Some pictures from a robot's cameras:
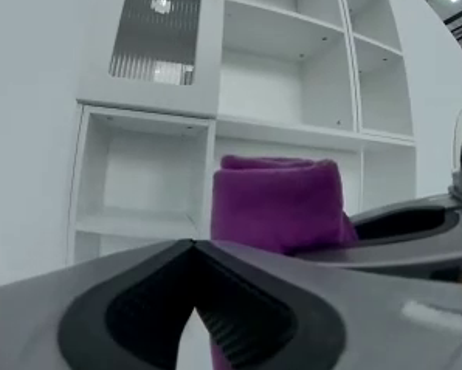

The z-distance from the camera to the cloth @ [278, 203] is 11.8 cm.
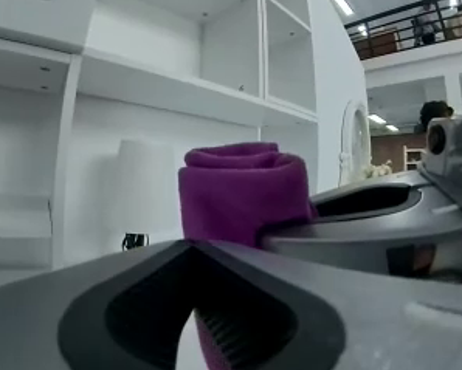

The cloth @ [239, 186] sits 12.2 cm from the camera.
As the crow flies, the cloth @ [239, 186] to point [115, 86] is 40.1 cm.
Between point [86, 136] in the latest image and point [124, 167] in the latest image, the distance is 17.4 cm.
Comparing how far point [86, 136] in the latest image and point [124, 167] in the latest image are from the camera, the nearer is point [124, 167] in the latest image.
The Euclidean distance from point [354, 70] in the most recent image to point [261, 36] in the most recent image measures 174.1 cm.
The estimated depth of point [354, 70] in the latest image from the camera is 179.2 cm.
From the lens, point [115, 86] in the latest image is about 39.1 cm away.
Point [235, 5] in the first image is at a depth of 48.5 cm.
